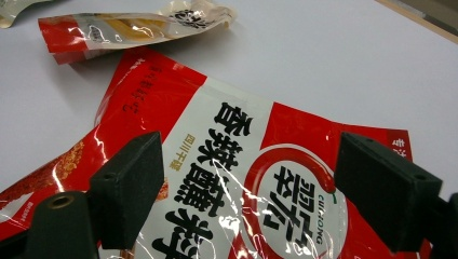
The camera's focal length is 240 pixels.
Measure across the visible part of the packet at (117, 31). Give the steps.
Actual size ≈ 14.4 cm
Edges: (46, 41), (234, 17)
Apparent size = sqrt((234 - 46)^2 + (41 - 17)^2) = 190 px
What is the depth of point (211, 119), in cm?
16.2
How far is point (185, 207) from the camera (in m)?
0.126
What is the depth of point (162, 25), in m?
0.182
